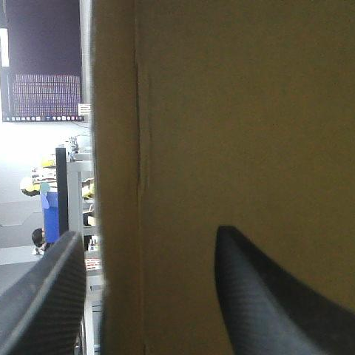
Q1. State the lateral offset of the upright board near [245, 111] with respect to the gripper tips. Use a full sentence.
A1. To be in line with the upright board near [245, 111], the fingertips should slide 41 millimeters right.

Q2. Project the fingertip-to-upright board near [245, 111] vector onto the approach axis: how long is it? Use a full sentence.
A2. Along where the gripper points, the separation between its tips and the upright board near [245, 111] is 51 millimeters.

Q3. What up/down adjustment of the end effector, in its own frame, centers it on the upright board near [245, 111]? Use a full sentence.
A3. In tool coordinates, the vertical delta from the gripper's pointing axis to the upright board near [245, 111] is 36 millimeters up.

